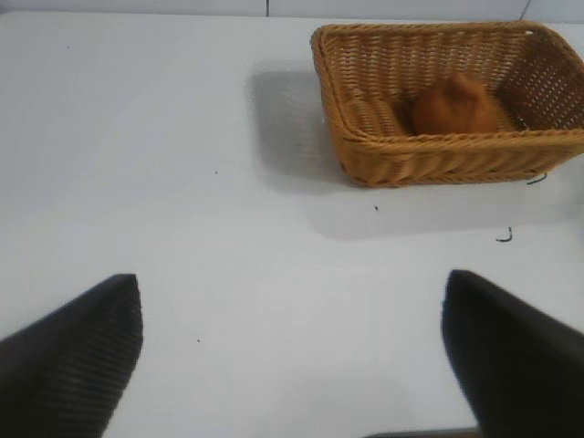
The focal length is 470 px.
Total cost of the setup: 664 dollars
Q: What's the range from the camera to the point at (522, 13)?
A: about 0.703 metres
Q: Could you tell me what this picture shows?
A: A brown woven basket holding a blurry orange-brown lump sits on a white surface, with two dark, out-of-focus gripper fingers at the bottom corners.
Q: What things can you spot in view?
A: A woven basket, a rounded orange-brown item, a white surface and two dark gripper fingers.
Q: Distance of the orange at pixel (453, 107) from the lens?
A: about 0.471 metres
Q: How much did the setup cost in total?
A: 664 dollars
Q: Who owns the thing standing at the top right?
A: I can't tell who owns it from the photo.
